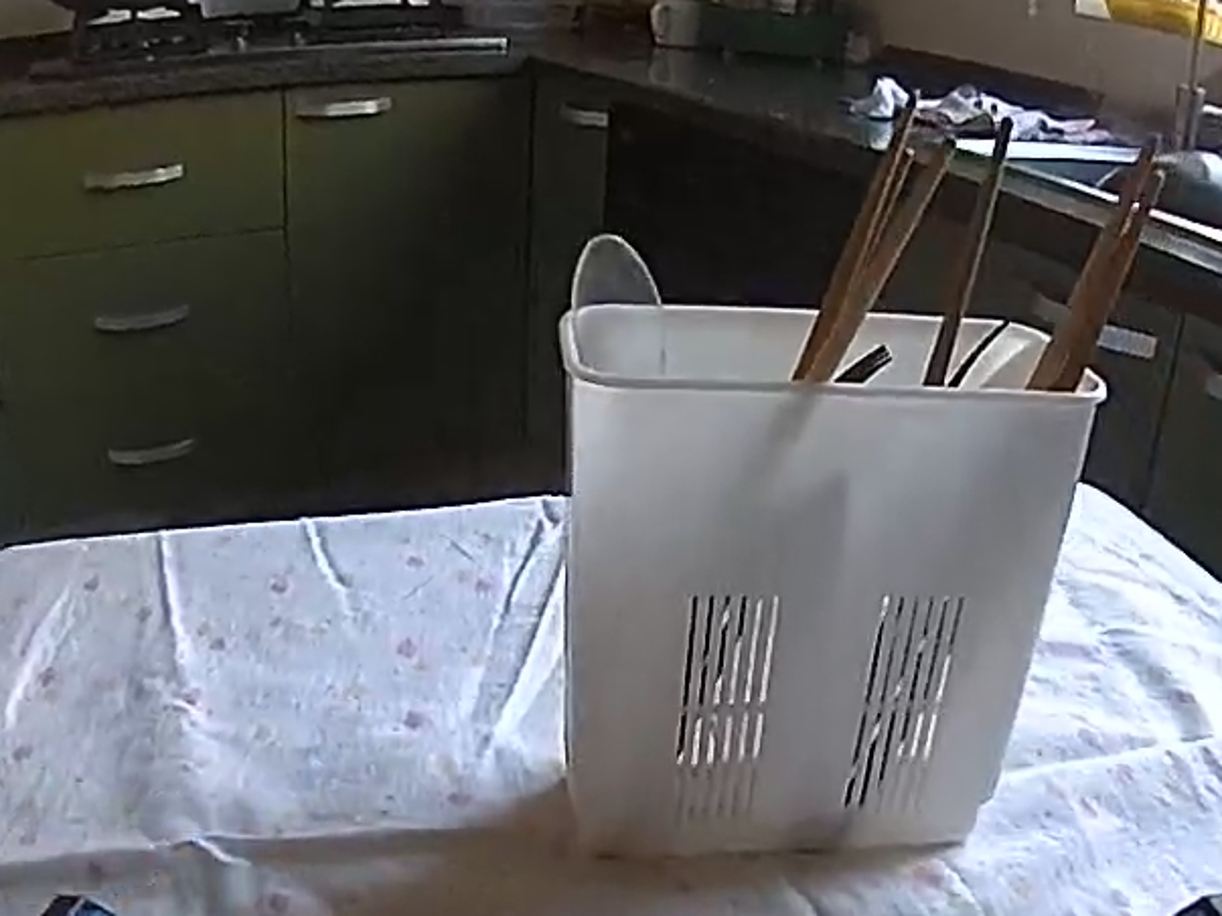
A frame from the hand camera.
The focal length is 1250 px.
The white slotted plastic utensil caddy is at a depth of 33.3 centimetres.
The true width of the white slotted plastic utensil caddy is 13.6 centimetres.
